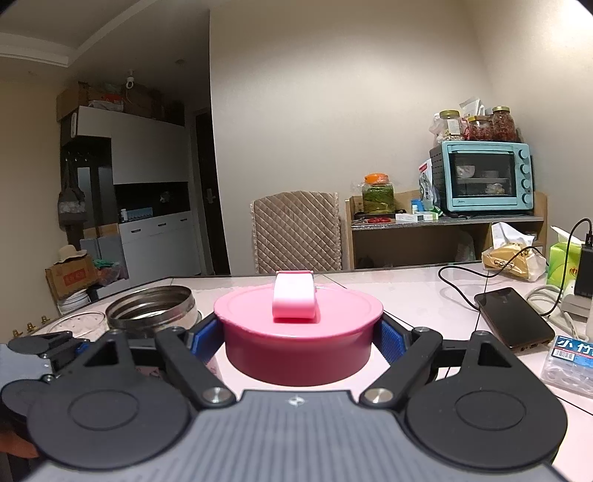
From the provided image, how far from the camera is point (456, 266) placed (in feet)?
1.742

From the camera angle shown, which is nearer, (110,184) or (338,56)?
(338,56)

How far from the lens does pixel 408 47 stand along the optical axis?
1070mm

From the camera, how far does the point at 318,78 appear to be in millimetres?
1227

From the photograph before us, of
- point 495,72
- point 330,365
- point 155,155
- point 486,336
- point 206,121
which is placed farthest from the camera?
point 206,121

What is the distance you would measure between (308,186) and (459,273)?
97.4cm

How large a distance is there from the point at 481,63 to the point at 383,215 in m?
1.089

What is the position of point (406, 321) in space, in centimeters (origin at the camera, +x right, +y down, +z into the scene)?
(15.4, 10.2, 35.9)

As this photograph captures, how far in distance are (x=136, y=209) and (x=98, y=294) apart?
1.011m

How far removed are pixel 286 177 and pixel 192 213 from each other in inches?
77.57

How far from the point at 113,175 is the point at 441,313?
8.088 feet

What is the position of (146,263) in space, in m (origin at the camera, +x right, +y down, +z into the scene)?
(-1.377, 0.128, 2.254)

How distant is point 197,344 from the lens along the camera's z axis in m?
0.095

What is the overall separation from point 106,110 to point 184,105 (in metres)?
1.283

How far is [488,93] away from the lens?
3.320 ft

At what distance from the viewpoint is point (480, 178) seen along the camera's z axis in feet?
3.026

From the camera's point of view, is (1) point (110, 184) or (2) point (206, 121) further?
(2) point (206, 121)

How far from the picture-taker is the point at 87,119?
1535mm

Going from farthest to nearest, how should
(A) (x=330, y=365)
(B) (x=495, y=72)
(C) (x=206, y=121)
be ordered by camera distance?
(C) (x=206, y=121) → (B) (x=495, y=72) → (A) (x=330, y=365)

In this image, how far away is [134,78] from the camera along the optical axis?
6.177 feet

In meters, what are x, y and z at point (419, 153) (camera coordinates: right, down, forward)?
(0.589, -0.465, 1.187)

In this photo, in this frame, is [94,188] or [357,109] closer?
[357,109]

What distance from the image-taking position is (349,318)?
4.47 inches
